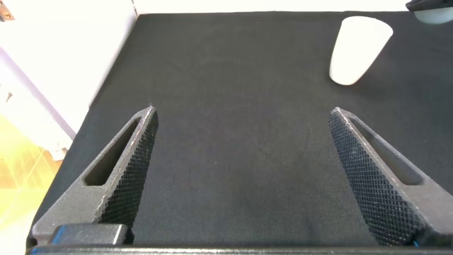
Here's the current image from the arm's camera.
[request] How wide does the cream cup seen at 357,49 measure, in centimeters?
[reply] 7.3 cm
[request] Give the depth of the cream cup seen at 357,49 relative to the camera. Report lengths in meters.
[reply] 0.376 m
